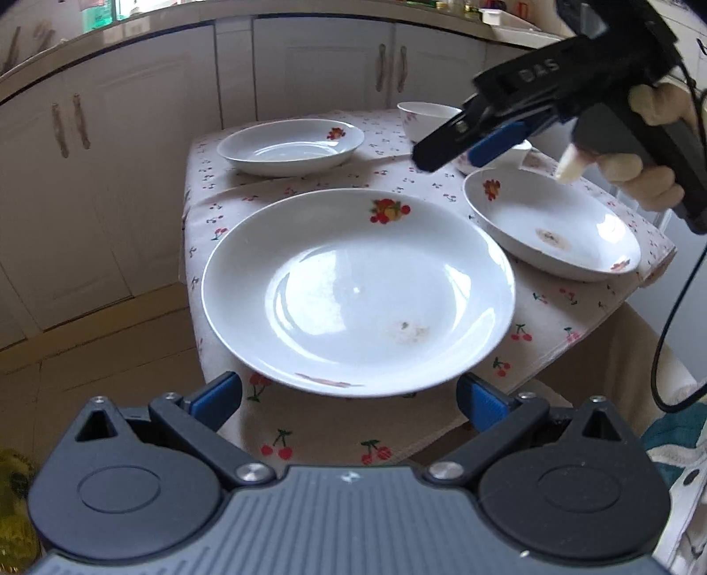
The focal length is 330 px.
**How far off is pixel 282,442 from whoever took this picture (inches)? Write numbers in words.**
Five inches.

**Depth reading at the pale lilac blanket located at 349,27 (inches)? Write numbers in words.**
No pale lilac blanket in this image.

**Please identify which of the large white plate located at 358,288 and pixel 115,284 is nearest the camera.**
The large white plate located at 358,288.

